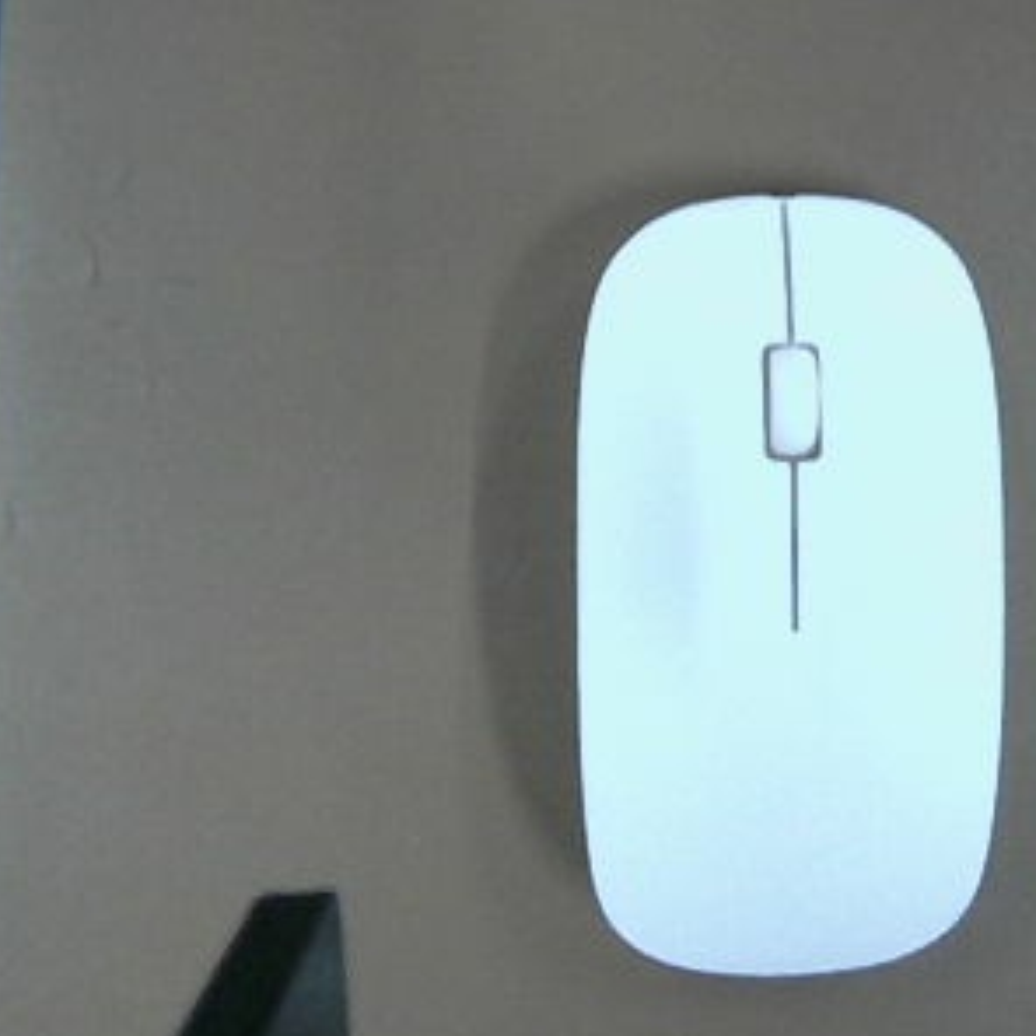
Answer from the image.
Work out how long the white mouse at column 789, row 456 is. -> 11.2 cm
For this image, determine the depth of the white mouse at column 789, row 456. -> 22.1 cm
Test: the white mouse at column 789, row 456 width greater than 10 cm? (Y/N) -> N
